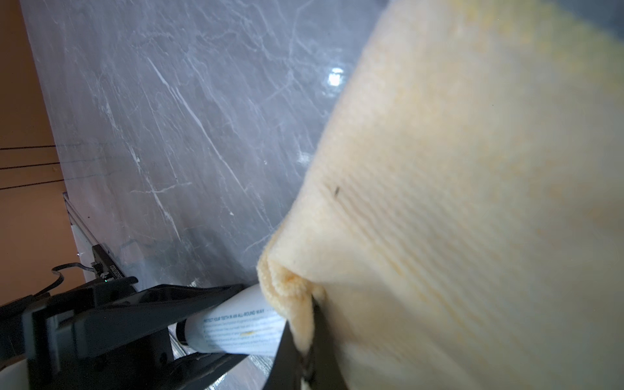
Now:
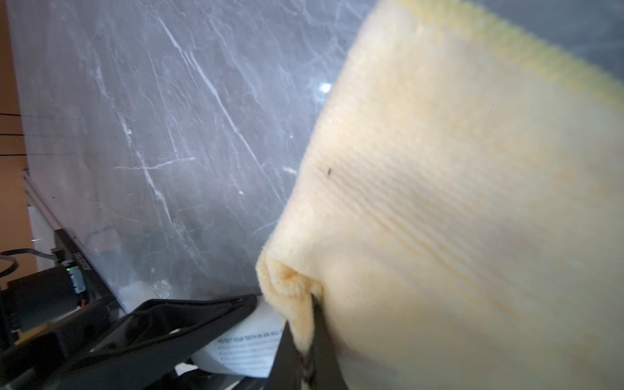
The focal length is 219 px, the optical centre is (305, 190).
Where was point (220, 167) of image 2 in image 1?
[212, 191]
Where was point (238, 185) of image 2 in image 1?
[228, 207]
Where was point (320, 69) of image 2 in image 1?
[282, 101]
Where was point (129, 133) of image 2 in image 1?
[138, 161]
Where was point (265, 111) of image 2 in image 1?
[241, 140]
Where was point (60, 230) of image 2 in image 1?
[97, 246]
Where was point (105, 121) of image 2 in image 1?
[118, 151]
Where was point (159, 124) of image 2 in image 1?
[160, 153]
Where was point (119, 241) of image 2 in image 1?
[142, 256]
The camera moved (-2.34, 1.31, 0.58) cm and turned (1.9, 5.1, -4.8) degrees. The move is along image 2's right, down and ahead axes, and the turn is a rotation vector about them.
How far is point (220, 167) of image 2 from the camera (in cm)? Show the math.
Match in image 1: (212, 191)
Lens distortion: small
Corrected for the turn = (212, 191) rotated by (-1.9, -5.1, 4.8) degrees = (188, 189)
Parallax in x = 188 - 220 = -32 px
Pixels from centre = 188 - 305 = -117 px
Depth = (focal length * move right - pixels from centre * move ahead) / parallax = (219 * (-2.34) - (-117) * 0.58) / (-32) = (-512.46 - (-67.86)) / (-32) = -444.6 / (-32) = 13.9 cm
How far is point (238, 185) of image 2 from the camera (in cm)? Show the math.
Match in image 1: (228, 207)
Lens distortion: small
Corrected for the turn = (228, 207) rotated by (-1.9, -5.1, 4.8) degrees = (204, 207)
Parallax in x = 204 - 238 = -34 px
Pixels from centre = 204 - 305 = -101 px
Depth = (focal length * move right - pixels from centre * move ahead) / parallax = (219 * (-2.34) - (-101) * 0.58) / (-34) = (-512.46 - (-58.58)) / (-34) = -453.88 / (-34) = 13.3 cm
